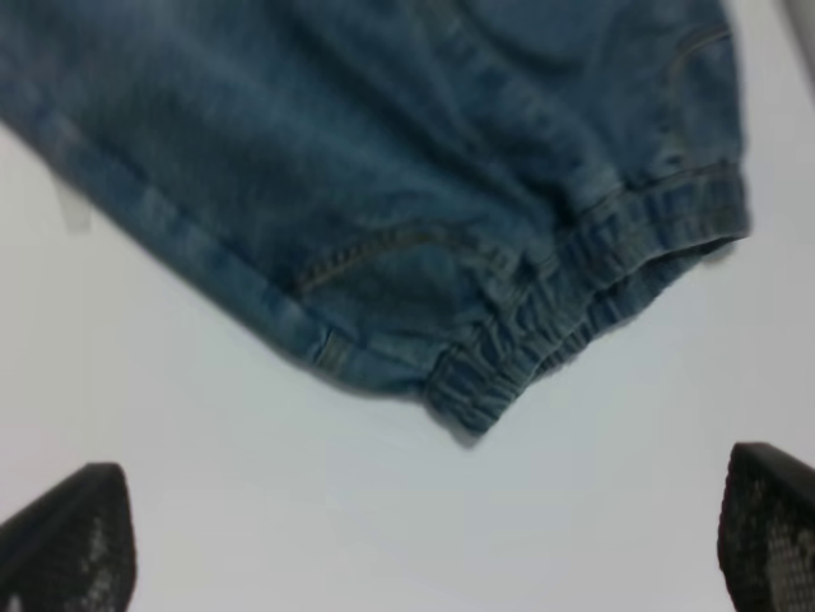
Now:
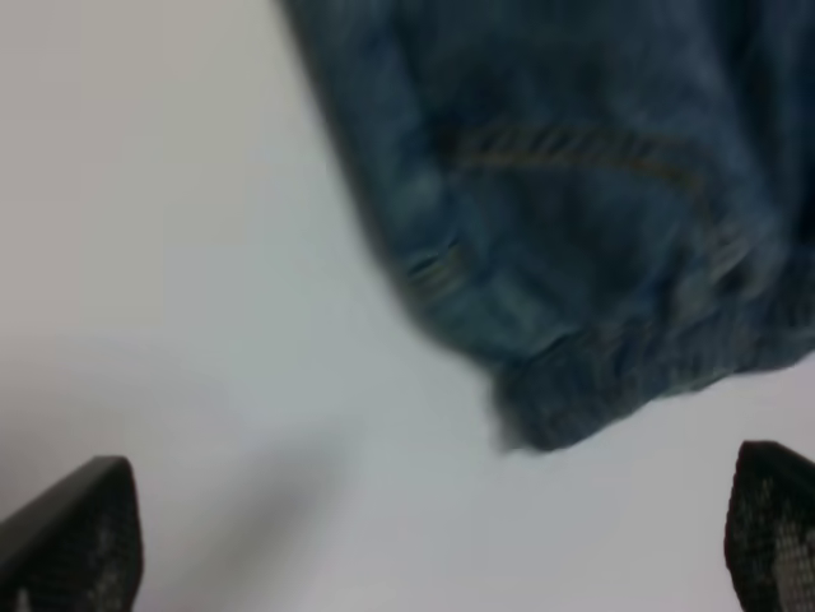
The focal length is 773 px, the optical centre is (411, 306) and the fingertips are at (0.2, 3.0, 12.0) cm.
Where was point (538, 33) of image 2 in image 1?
[293, 213]
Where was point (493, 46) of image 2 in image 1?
[278, 229]
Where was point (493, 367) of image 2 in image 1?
[411, 394]
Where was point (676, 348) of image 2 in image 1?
[520, 329]
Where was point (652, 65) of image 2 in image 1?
[358, 198]
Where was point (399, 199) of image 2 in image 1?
[281, 325]
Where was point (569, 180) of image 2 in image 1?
[368, 268]
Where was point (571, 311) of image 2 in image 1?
[434, 337]
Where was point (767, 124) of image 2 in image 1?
[483, 179]
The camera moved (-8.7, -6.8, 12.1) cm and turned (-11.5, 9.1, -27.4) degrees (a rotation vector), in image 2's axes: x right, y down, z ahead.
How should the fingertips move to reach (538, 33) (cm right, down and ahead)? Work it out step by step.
In image 1: (293, 213)
Lens distortion: small
With the camera's turn undone = (293, 213) rotated by (11.5, -9.1, 27.4) degrees = (258, -30)
Parallax in x = 258 - 538 = -280 px
Pixels from centre = 258 - 411 = -153 px
Depth = (focal length * move right - pixels from centre * move ahead) / parallax = (773 * (-8.7) - (-153) * 12.1) / (-280) = (-6725.1 - (-1851.3)) / (-280) = -4873.8 / (-280) = 17.4 cm
Right of the camera = (x - centre x) * depth / focal length = (538 - 411) * 17.4 / 773 = 2.9 cm
Down from the camera = (y - centre y) * depth / focal length = (33 - 306) * 17.4 / 773 = -6.1 cm
From the fingertips = (right, down, depth) - fingertips = (2.9, -6.1, 17.4) - (0.2, 3.0, 12.0) = (2.7, -9.1, 5.4) cm
Would closing now pinch that exact spot? no
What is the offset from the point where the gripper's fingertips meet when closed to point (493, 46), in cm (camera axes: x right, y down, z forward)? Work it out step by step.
In image 1: (278, 229)
Lens distortion: small
With the camera's turn undone = (278, 229) rotated by (11.5, -9.1, 27.4) degrees = (236, -22)
Parallax in x = 236 - 493 = -257 px
Pixels from centre = 236 - 411 = -175 px
Depth = (focal length * move right - pixels from centre * move ahead) / parallax = (773 * (-8.7) - (-175) * 12.1) / (-257) = (-6725.1 - (-2117.5)) / (-257) = -4607.6 / (-257) = 17.9 cm
Right of the camera = (x - centre x) * depth / focal length = (493 - 411) * 17.9 / 773 = 1.9 cm
Down from the camera = (y - centre y) * depth / focal length = (46 - 306) * 17.9 / 773 = -6.0 cm
From the fingertips = (right, down, depth) - fingertips = (1.9, -6.0, 17.9) - (0.2, 3.0, 12.0) = (1.7, -9.0, 5.9) cm
Would closing now pinch that exact spot? no
